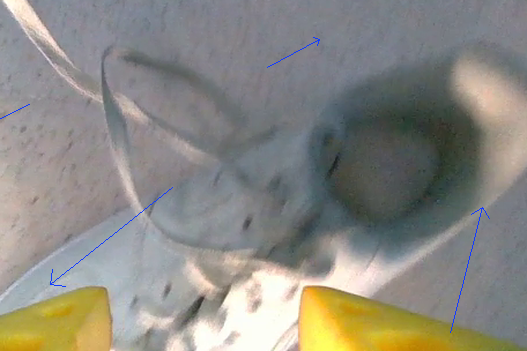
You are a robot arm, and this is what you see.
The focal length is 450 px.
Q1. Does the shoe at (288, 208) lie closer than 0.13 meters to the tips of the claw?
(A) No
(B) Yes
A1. B

